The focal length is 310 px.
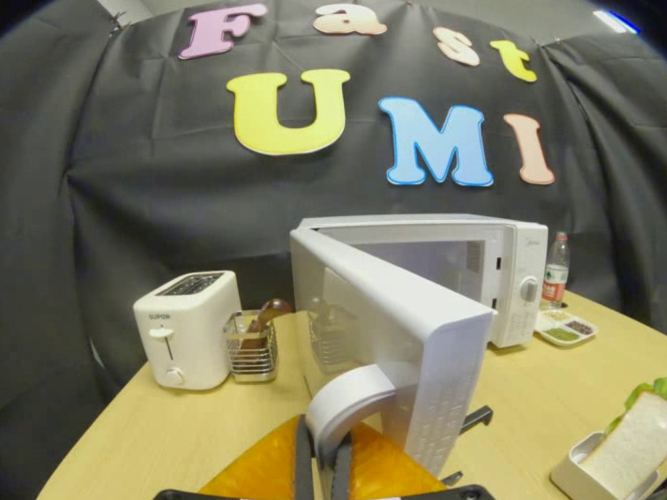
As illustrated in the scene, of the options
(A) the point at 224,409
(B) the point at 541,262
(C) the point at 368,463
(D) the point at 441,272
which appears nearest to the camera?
(C) the point at 368,463

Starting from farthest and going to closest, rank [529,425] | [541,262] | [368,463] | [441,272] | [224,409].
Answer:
[441,272]
[541,262]
[224,409]
[529,425]
[368,463]

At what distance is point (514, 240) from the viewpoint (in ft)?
1.427

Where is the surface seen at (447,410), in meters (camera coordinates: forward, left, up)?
(0.101, -0.049, -0.074)

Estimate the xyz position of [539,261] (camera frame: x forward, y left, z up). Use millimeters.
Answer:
(444, -367, -12)

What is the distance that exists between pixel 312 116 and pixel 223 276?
1.785 feet

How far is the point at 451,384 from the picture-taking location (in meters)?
0.097

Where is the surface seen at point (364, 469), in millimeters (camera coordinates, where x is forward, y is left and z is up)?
(80, -13, -89)

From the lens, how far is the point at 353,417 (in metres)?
0.102

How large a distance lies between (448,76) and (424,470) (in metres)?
1.125

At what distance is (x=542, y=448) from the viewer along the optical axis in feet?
0.726

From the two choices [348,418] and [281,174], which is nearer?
[348,418]

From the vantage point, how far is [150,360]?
0.386m

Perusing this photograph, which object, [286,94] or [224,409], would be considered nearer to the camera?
[224,409]

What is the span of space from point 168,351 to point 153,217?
45.9cm

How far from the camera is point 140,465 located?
213mm

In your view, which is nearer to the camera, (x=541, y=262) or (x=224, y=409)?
(x=224, y=409)

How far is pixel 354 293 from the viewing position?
0.494ft

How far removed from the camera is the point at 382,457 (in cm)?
8.8

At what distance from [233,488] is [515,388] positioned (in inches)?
18.48

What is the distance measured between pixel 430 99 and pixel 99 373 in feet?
4.547

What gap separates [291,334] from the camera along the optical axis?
62.4 cm

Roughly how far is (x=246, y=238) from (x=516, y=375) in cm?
68.5
